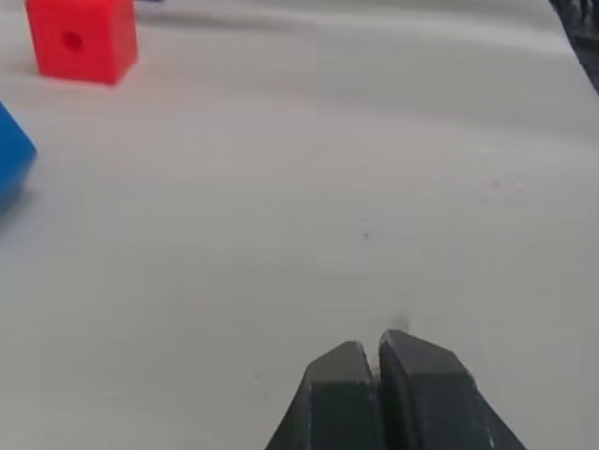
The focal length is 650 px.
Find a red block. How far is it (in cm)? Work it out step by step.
Location: (81, 17)
Edge pixels: (32, 29), (135, 29)
Apparent size = 135 - 32 = 103 px
True size ≈ 3.6 cm
Distance = focal length * true size / apparent size = 650 * 3.6 / 103 = 22.7 cm
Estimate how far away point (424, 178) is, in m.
0.204
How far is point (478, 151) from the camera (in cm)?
22.0
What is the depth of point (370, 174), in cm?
20.3
